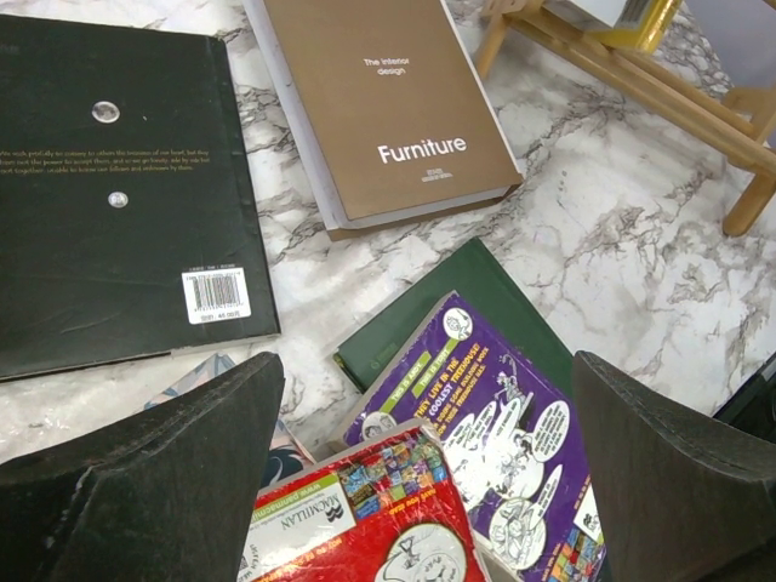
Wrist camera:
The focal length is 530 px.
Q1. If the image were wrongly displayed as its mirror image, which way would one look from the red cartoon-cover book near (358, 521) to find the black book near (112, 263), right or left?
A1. right

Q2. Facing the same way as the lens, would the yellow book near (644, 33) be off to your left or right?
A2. right

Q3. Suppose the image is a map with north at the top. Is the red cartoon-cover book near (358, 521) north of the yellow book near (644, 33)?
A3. no

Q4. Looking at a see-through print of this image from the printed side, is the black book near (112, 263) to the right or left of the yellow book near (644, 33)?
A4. left

